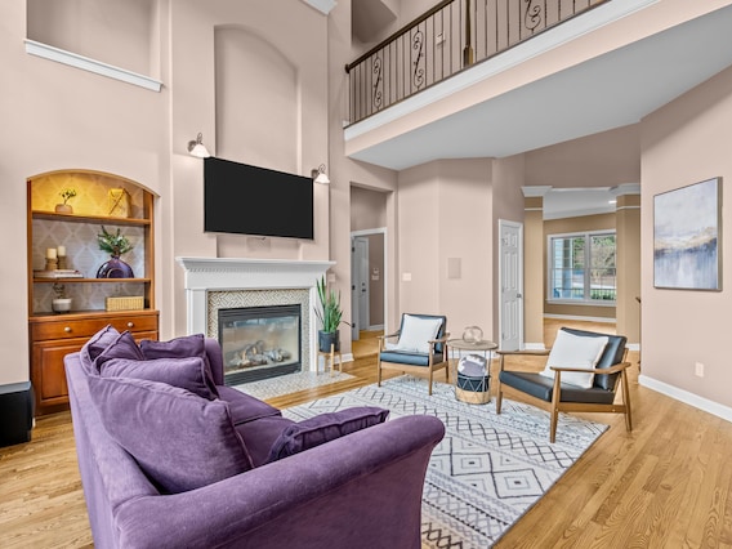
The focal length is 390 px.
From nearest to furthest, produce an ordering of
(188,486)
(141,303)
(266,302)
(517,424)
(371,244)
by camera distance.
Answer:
1. (188,486)
2. (517,424)
3. (141,303)
4. (266,302)
5. (371,244)

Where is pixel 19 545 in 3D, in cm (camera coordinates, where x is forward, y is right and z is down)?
(176, -164, 128)

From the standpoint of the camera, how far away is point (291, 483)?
3.20 ft

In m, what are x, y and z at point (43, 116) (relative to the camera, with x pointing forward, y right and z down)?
(3.19, -2.76, -1.35)

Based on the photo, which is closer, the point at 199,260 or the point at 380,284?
the point at 199,260

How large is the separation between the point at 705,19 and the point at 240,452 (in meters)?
3.85

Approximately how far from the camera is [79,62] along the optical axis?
3.36 m

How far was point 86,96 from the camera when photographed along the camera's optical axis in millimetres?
3419

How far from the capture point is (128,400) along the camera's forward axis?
118cm

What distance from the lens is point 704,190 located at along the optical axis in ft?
12.2

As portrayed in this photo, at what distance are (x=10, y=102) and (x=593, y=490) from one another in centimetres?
507

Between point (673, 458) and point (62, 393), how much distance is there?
15.9 feet

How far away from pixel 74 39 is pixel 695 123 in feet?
19.5

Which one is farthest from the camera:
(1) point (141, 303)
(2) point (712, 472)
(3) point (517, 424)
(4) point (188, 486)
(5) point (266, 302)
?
(5) point (266, 302)

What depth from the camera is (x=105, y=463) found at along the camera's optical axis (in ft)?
3.65

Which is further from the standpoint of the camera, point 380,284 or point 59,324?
point 380,284

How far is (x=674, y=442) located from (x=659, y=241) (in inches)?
86.4

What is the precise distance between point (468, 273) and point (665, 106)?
2.90 metres

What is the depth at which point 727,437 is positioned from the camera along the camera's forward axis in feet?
10.2

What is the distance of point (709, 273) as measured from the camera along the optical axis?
365 cm

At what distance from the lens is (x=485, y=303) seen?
5.83m

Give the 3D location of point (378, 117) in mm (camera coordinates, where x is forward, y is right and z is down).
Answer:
(4987, 148, -2016)

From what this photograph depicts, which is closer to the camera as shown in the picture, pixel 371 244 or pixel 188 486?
pixel 188 486
